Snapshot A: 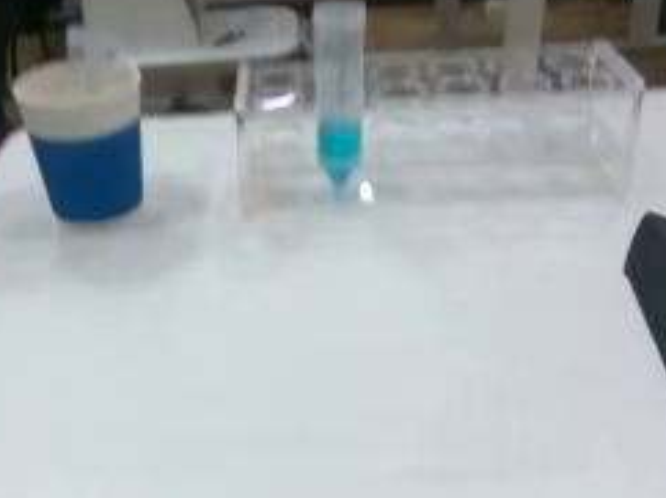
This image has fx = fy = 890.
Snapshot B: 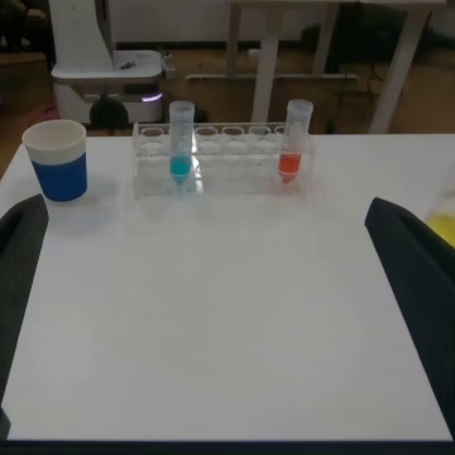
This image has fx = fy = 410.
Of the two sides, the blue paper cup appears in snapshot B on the left.
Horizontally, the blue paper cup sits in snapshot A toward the left.
